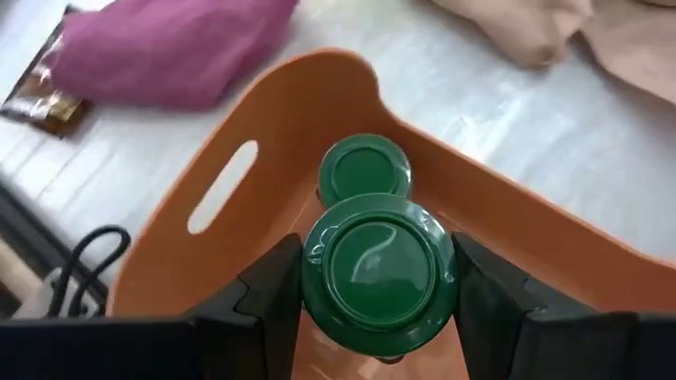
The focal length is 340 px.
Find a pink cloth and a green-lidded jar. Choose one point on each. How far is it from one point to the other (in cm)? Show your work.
Pink cloth: at (151, 52), depth ≈ 27.2 cm
Green-lidded jar: at (378, 267), depth ≈ 9.7 cm
Difference across the image ≈ 21.1 cm
Depth difference = 27.2 − 9.7 = 17.5 cm
Total distance = √(difference across the image² + depth difference²) = √(21.1² + 17.5²) = 27.4 cm
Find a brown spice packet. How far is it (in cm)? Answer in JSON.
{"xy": [38, 106], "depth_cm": 29.6}
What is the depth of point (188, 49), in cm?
27.3
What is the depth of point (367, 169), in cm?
17.0
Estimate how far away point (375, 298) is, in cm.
9.5
